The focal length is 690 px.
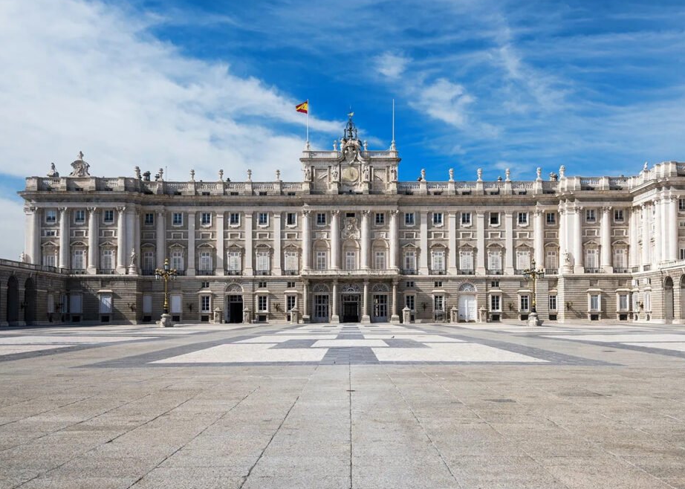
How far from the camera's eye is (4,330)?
176 ft

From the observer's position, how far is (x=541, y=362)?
20.9 metres

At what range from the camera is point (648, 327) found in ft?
190

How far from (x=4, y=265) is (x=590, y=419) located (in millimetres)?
64101

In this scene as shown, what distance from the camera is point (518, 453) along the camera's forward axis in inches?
333

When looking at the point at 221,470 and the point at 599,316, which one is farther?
the point at 599,316

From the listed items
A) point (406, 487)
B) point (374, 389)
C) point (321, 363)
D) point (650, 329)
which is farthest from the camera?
point (650, 329)

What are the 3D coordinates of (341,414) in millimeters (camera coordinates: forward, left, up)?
(11389, 17, -2801)

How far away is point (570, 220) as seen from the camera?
79195mm

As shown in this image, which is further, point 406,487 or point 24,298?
point 24,298

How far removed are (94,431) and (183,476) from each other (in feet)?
10.3

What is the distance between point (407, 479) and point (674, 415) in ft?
19.4

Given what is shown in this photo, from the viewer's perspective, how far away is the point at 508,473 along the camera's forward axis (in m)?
7.58

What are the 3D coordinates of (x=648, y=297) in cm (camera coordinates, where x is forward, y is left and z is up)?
(7264, -3256, -565)

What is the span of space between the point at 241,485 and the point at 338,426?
331cm

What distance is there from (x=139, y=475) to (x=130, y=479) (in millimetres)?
170

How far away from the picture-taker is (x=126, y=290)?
79.8 metres

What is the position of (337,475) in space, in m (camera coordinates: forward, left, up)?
(7.55, 0.05, -2.53)

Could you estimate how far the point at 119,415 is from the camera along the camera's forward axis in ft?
37.6

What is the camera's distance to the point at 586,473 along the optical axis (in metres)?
7.58

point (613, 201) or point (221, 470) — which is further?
point (613, 201)

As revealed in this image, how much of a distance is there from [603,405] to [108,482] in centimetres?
855

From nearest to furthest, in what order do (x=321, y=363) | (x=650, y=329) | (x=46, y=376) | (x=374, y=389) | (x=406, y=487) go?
(x=406, y=487)
(x=374, y=389)
(x=46, y=376)
(x=321, y=363)
(x=650, y=329)
